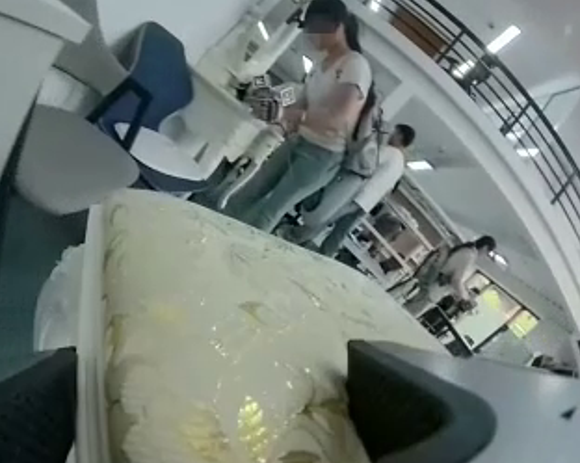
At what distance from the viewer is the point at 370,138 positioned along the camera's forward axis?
1330 mm

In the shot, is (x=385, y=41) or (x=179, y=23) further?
(x=385, y=41)

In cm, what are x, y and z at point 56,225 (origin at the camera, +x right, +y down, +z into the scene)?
(-88.1, -0.7, 83.2)

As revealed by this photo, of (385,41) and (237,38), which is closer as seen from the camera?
(237,38)

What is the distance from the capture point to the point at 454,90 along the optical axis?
3372mm

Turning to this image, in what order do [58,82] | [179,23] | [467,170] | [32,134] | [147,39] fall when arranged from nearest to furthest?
[32,134]
[58,82]
[147,39]
[179,23]
[467,170]

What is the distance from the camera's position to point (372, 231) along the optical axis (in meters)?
4.162

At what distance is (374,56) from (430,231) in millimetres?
2577

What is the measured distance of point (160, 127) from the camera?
3.783 ft

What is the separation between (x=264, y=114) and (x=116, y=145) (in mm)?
624

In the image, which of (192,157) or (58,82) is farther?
(192,157)

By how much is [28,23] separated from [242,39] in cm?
149.9

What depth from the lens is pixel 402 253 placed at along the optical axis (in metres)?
4.197

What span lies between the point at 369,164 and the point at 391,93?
2.836 meters

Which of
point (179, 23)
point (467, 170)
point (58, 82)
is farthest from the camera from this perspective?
point (467, 170)

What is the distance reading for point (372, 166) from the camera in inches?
56.06

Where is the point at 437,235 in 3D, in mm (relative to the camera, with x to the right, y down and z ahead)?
(2200, 75, 4163)

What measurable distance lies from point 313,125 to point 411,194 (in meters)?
3.332

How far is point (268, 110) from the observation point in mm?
1103

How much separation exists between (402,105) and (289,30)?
2.497 meters

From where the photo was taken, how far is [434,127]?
398.8 centimetres

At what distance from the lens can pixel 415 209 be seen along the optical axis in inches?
163.73

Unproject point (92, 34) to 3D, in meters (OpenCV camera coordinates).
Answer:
(-0.532, -0.569, 0.549)
